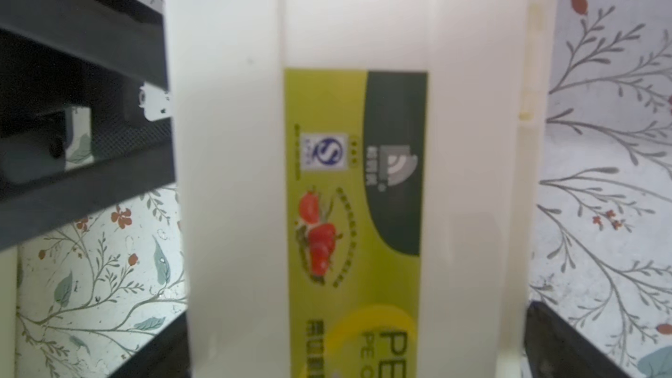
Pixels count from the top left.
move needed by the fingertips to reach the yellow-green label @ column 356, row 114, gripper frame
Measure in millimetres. Left: 3 mm, up: 63 mm, back: 0 mm.
